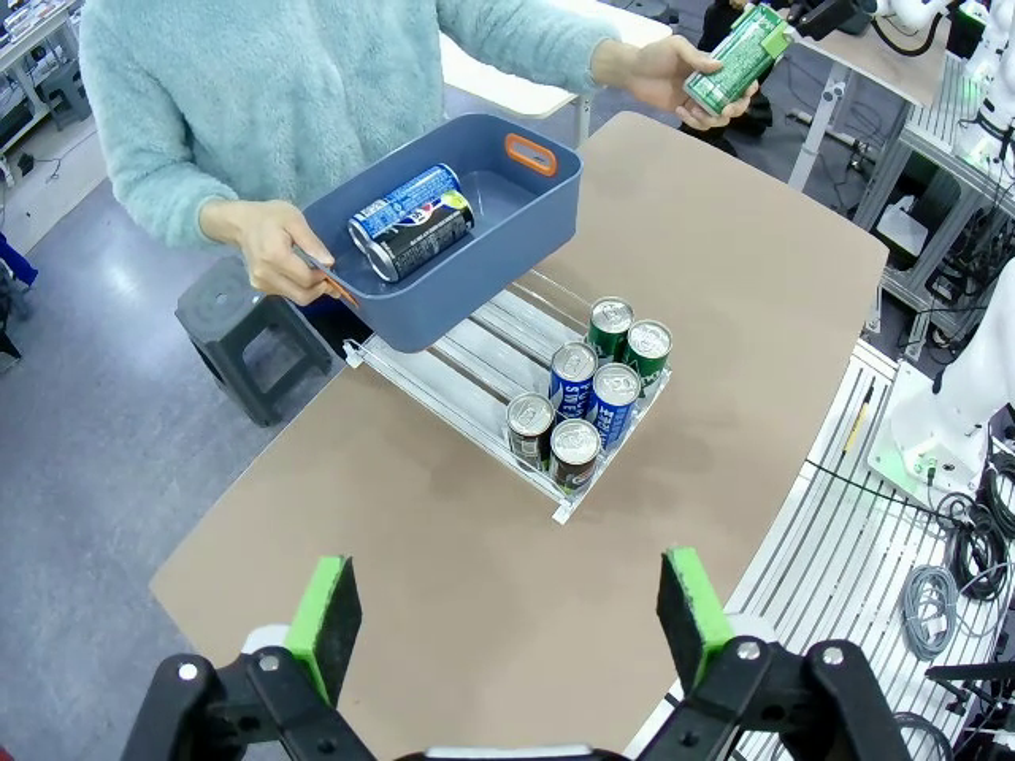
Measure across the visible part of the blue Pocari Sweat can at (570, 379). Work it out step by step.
Physical span ≈ 4.7 cm
Opposite edges: (550, 376), (592, 384)
Span in the image = √((592 − 550)² + (384 − 376)²) = 43 px
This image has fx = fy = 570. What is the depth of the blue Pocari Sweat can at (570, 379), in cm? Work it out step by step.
Depth = focal length × physical span / span in the image = 570 × 4.7 / 43 = 62.3 cm
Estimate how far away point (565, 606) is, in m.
0.630
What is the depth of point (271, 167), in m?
0.650
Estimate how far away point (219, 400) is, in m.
1.804
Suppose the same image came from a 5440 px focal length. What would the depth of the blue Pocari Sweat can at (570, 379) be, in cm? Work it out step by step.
Depth = focal length × physical span / span in the image = 5440 × 4.7 / 43 = 594.6 cm
